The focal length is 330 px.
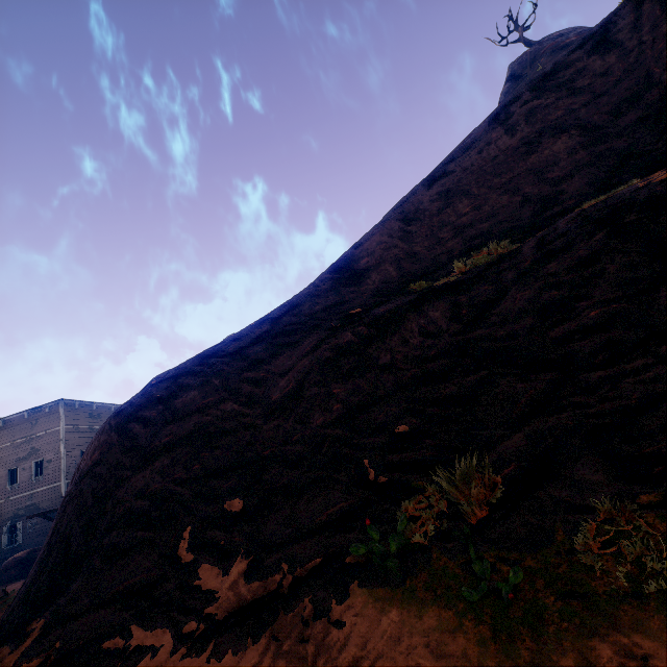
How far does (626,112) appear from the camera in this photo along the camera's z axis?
9188mm

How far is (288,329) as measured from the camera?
32.6 feet

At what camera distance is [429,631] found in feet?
8.80

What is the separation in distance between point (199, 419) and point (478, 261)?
7.98 metres

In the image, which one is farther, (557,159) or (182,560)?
(557,159)

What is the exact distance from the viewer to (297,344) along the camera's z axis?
8945mm

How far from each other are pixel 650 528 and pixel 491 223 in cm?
915

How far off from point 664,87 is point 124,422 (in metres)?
16.5

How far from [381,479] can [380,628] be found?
197cm

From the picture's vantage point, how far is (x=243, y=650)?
10.4 ft

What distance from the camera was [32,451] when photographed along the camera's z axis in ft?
82.4

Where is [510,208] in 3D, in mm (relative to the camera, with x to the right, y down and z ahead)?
(5276, -3720, 9961)

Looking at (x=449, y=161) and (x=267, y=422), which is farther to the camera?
(x=449, y=161)

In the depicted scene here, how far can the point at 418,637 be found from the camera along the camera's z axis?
2658mm

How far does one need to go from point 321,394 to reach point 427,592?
421cm

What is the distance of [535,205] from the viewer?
30.9ft

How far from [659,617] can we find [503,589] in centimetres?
90

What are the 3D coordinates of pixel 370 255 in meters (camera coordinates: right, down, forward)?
(1.29, -2.71, 11.64)

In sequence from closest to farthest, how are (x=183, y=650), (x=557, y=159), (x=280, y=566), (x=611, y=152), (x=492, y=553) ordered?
(x=492, y=553), (x=183, y=650), (x=280, y=566), (x=611, y=152), (x=557, y=159)

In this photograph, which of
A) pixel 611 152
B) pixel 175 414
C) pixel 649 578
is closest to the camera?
pixel 649 578

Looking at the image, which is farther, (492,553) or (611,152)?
(611,152)

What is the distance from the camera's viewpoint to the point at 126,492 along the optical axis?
6762mm

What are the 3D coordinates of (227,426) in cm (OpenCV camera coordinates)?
(-234, 207, 739)
